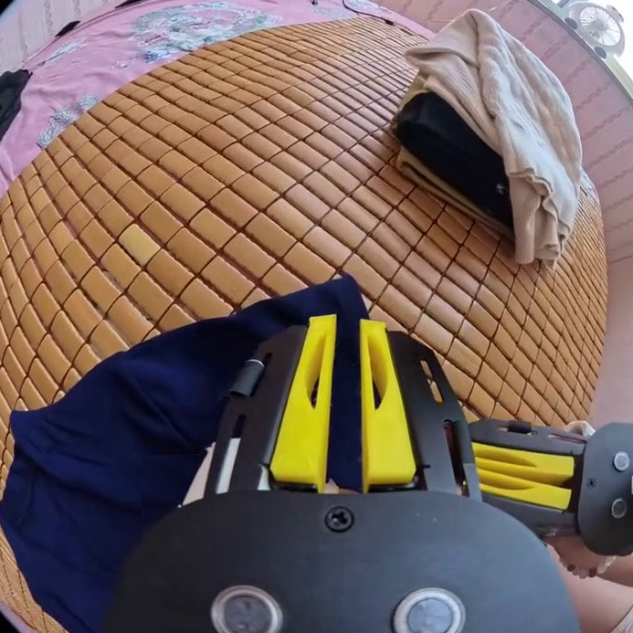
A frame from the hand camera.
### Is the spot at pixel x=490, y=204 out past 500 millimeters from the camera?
Nope

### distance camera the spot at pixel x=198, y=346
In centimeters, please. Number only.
16.1

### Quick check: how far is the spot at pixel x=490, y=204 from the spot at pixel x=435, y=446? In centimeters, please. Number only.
26.4

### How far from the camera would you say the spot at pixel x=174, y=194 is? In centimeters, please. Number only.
18.3

